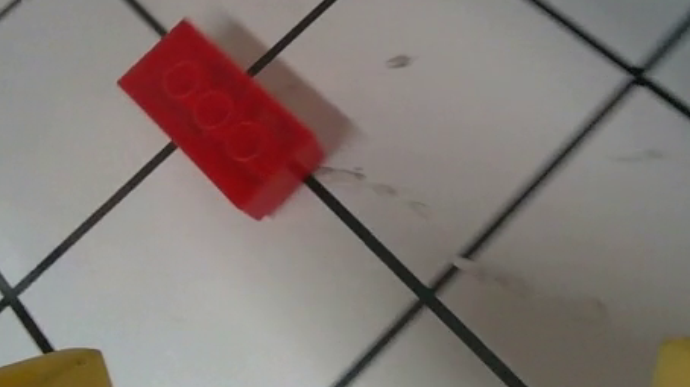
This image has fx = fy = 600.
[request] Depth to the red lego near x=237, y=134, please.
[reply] 18 cm
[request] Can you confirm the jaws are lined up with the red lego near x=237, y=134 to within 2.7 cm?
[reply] no
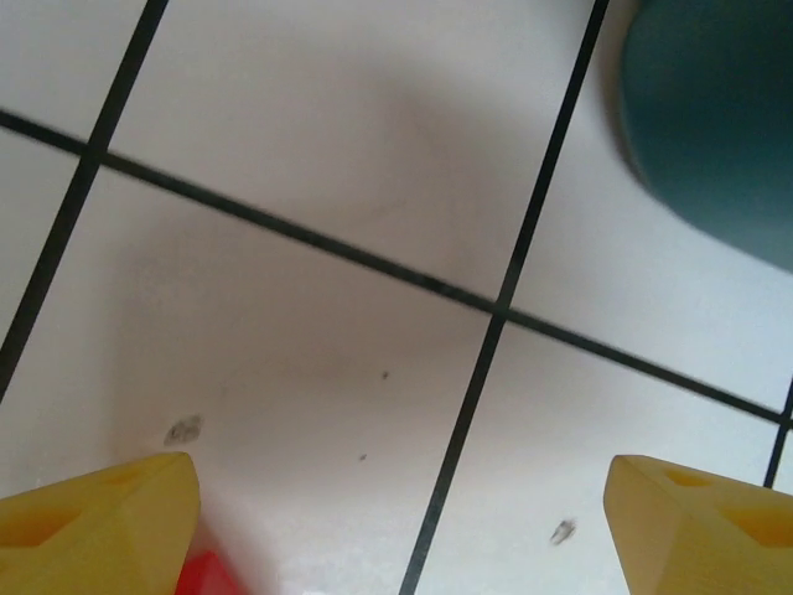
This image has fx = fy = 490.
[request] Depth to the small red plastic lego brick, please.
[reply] 10 cm
